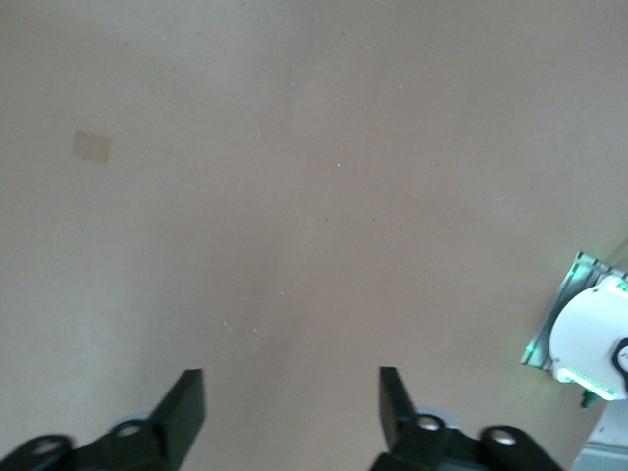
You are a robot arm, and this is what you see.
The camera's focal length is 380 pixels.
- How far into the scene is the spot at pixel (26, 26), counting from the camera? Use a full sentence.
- Seen from the camera, the spot at pixel (26, 26) lies at a depth of 31.3cm.
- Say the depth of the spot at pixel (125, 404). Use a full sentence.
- The picture puts the spot at pixel (125, 404) at a depth of 42.1cm.
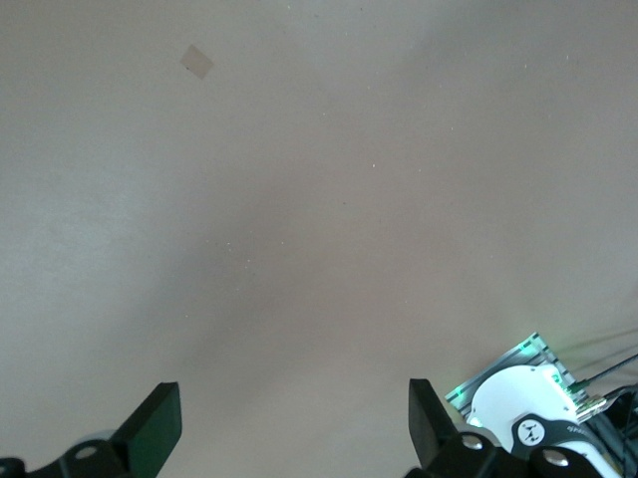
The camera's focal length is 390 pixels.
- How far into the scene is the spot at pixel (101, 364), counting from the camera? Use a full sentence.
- Seen from the camera, the spot at pixel (101, 364) lies at a depth of 57.3cm.
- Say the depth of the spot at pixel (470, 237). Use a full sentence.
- The picture puts the spot at pixel (470, 237) at a depth of 55.4cm.
